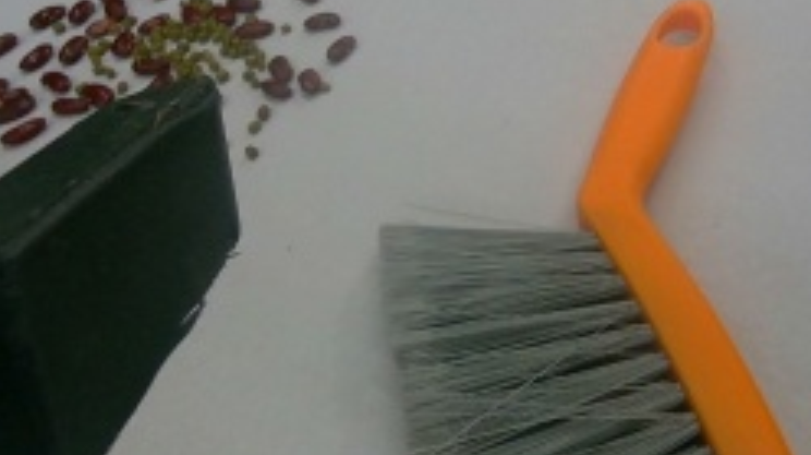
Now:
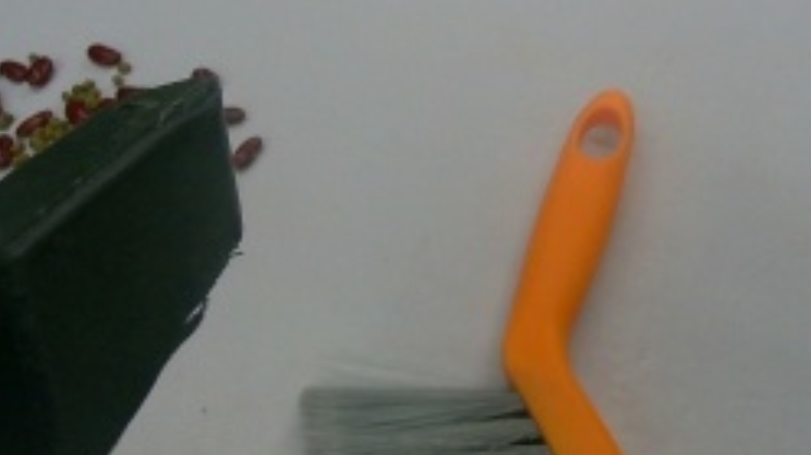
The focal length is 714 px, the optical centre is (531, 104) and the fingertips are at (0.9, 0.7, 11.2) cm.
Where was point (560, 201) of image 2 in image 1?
[640, 78]
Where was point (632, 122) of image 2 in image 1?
[712, 21]
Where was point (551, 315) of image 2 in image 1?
[628, 169]
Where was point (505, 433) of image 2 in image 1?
[577, 263]
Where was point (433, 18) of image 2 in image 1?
out of view
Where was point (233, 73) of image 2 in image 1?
out of view
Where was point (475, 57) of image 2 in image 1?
out of view
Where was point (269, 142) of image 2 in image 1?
[362, 40]
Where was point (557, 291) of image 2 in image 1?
[634, 151]
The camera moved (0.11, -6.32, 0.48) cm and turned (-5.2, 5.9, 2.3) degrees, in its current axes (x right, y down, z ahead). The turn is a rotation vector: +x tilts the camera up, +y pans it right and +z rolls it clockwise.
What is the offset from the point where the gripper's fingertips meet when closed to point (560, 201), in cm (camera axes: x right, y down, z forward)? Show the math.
Same point in image 1: (640, 78)
Lens distortion: small
With the camera's turn undone = (640, 78) rotated by (5.2, -5.9, -2.3) degrees = (564, 10)
Shift in y = 10 - 201 = -191 px
Pixels from centre = 10 - 104 = -94 px
Depth = (focal length · move down - pixels from centre · move ahead) / shift = (714 · (-6.32) - (-94) · 0.48) / (-191) = (-4512.48 - (-45.12)) / (-191) = -4467.36 / (-191) = 23.4 cm
Right of the camera = (x - centre x) · depth / focal length = (560 - 531) · 23.4 / 714 = 1.0 cm
Down from the camera = (y - centre y) · depth / focal length = (201 - 104) · 23.4 / 714 = 3.2 cm
From the fingertips = (right, down, depth) - fingertips = (1.0, 3.2, 23.4) - (0.9, 0.7, 11.2) = (0.1, 2.5, 12.2) cm
Is that point where the fingertips would close? no
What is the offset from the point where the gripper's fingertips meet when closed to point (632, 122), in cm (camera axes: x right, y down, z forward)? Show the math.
Same point in image 1: (712, 21)
Lens distortion: small
With the camera's turn undone = (712, 21) rotated by (5.2, -5.9, -2.3) degrees = (633, -49)
Shift in y = -49 - 122 = -171 px
Pixels from centre = -49 - 104 = -153 px
Depth = (focal length · move down - pixels from centre · move ahead) / shift = (714 · (-6.32) - (-153) · 0.48) / (-171) = (-4512.48 - (-73.44)) / (-171) = -4439.04 / (-171) = 26.0 cm
Right of the camera = (x - centre x) · depth / focal length = (632 - 531) · 26.0 / 714 = 3.7 cm
Down from the camera = (y - centre y) · depth / focal length = (122 - 104) · 26.0 / 714 = 0.7 cm
From the fingertips = (right, down, depth) - fingertips = (3.7, 0.7, 26.0) - (0.9, 0.7, 11.2) = (2.8, 0.0, 14.8) cm
Is that point where the fingertips would close? no
